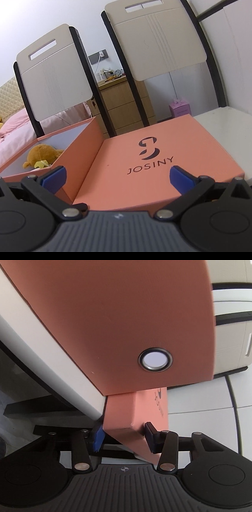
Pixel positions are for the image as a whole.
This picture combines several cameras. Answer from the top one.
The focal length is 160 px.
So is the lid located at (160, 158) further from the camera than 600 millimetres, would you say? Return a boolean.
false
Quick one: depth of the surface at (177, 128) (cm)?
43.2 centimetres
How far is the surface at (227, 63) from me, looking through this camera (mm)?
433 millimetres
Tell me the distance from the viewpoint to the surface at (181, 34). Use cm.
48.5 centimetres
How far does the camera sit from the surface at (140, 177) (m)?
0.285 metres
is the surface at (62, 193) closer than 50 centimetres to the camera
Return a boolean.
true
